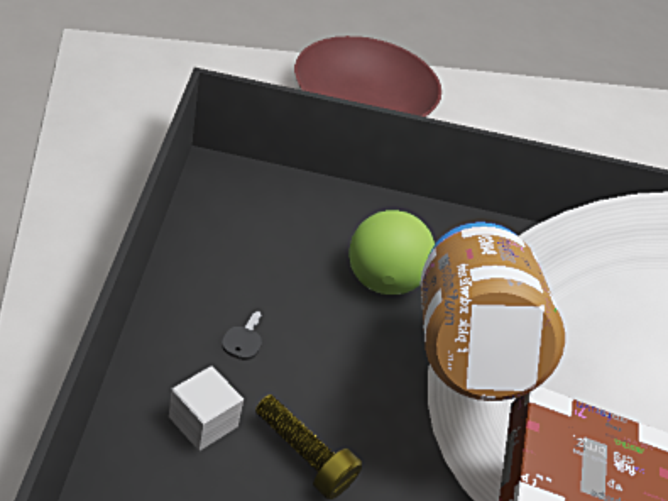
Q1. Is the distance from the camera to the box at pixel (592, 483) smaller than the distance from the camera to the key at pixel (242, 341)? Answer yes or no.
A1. yes

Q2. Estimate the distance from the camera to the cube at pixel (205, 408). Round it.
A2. Somewhere near 55 centimeters.

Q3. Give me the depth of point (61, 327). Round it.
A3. Roughly 61 centimeters from the viewpoint.

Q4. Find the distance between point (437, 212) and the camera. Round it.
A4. That's 77 centimeters.

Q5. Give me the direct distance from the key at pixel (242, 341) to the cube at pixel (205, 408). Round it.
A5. That's roughly 9 centimeters.

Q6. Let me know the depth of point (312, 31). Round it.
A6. 235 centimeters or so.

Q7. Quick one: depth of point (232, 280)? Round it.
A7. The camera is 67 centimeters from point (232, 280).

